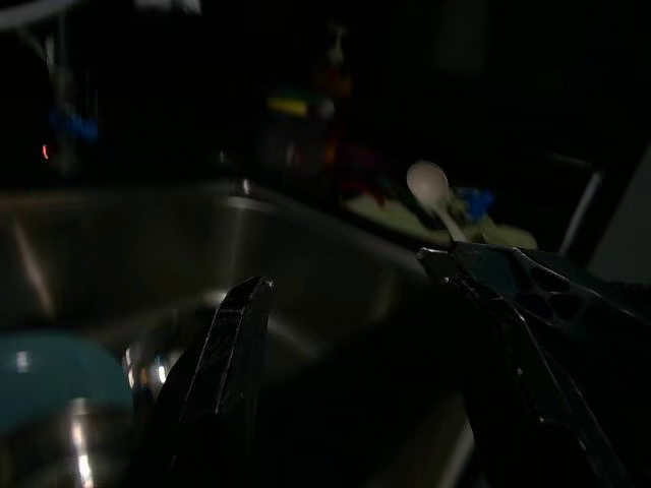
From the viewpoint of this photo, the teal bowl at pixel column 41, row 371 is 42.4 cm away.
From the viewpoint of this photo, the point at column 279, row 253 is 63.0 cm away.
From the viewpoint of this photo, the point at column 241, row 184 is 68.0 cm away.
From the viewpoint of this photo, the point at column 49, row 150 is 50.7 cm away.
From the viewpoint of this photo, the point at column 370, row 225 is 59.5 cm away.
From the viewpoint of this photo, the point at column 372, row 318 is 54.8 cm away.
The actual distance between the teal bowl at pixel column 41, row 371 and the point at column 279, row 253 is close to 32.5 cm.
